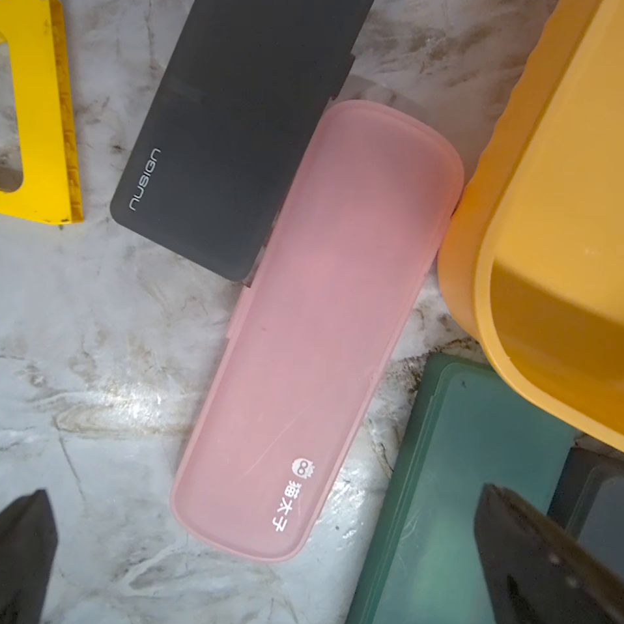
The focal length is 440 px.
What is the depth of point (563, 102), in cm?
15.1
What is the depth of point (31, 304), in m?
0.220
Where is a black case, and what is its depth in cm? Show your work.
Position in the image: (256, 72)
Opposite edges: (191, 10), (347, 75)
Span in pixels = sqrt((347 - 191)^2 + (75 - 10)^2) = 169 px
Real span: about 7.0 cm
Depth = focal length * real span / span in pixels = 440 * 7.0 / 169 = 18.2 cm
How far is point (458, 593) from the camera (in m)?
0.219
